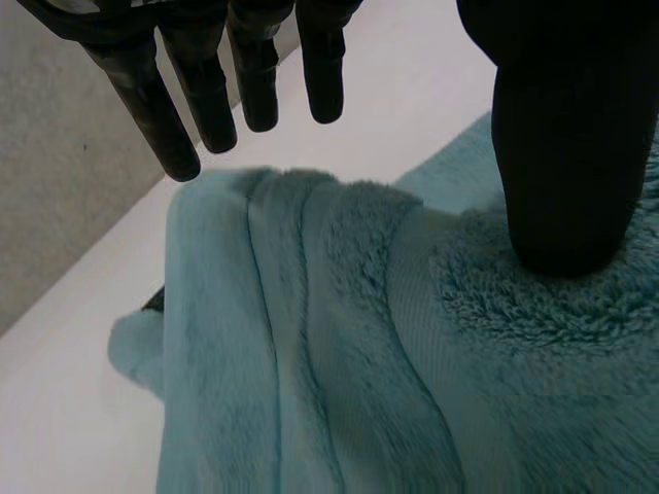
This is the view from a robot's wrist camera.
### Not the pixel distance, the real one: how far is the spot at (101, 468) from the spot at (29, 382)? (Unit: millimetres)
220

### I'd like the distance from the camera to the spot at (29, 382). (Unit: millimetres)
397

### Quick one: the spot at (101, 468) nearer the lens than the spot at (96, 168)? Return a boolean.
true

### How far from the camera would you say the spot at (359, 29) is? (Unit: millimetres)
530

